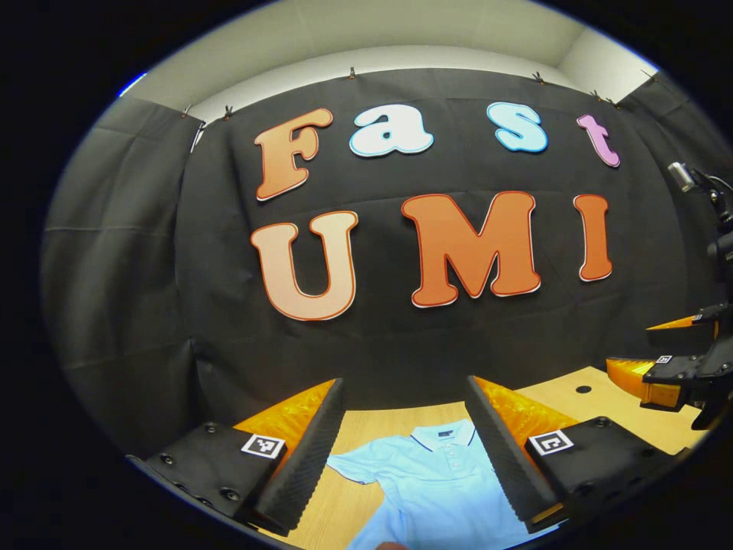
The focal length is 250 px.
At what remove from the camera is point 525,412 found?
7.8cm

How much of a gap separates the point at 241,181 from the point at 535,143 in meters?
1.010

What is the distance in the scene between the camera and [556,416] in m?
0.066

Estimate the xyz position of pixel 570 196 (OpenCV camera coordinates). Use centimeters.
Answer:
(60.0, -28.1, 50.8)

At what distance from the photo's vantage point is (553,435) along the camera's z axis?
0.165 ft

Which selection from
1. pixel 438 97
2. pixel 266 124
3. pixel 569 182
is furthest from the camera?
pixel 266 124

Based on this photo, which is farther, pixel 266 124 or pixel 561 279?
pixel 266 124

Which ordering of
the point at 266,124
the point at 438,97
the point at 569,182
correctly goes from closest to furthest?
the point at 569,182, the point at 438,97, the point at 266,124

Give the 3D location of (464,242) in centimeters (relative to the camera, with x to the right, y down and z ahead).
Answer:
(25.2, -9.8, 59.0)

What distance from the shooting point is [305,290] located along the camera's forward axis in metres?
0.688

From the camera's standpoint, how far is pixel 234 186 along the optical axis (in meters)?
0.752

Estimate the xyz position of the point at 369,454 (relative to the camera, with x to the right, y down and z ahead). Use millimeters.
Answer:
(-16, 494, 446)

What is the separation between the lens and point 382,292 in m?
0.644

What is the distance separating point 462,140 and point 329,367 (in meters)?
0.878

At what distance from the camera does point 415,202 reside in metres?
0.618

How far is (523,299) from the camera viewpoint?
56.4 cm

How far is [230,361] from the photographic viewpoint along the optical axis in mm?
682

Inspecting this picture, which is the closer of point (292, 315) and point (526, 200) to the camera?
point (526, 200)

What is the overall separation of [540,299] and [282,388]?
87.4 cm

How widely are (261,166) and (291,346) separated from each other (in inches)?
27.11

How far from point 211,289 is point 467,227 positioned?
0.806 meters

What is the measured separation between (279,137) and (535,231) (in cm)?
91.6
